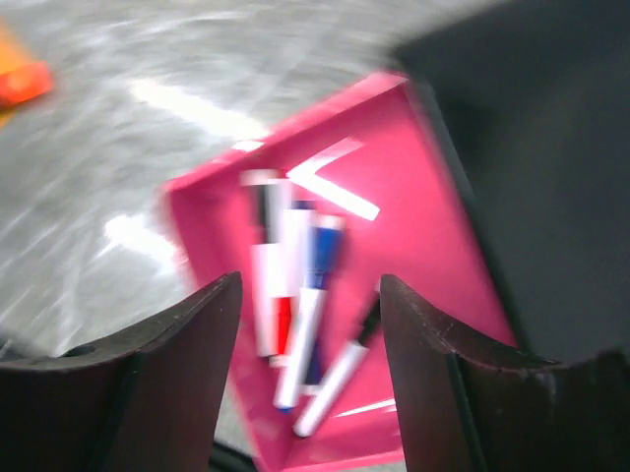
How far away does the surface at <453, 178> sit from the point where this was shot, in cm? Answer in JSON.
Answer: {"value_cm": 14.4}
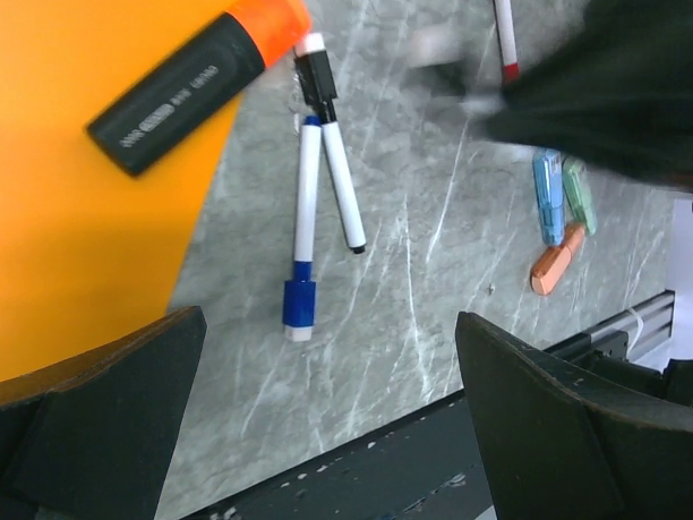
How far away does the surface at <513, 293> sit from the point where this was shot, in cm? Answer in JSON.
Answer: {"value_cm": 36.5}
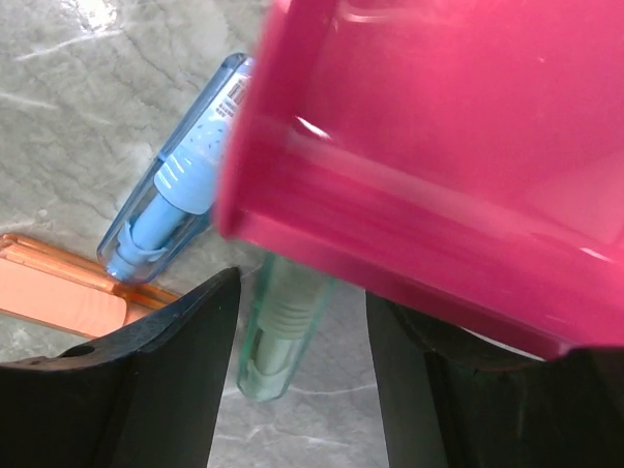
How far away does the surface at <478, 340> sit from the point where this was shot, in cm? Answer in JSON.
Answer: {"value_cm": 8.2}
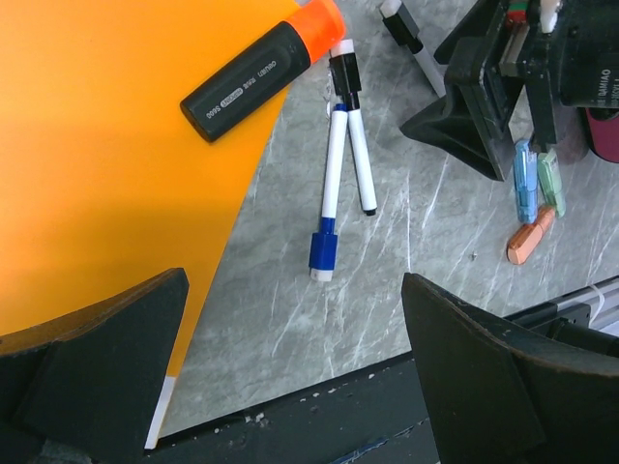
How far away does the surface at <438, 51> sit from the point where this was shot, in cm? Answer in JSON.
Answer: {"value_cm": 27.0}
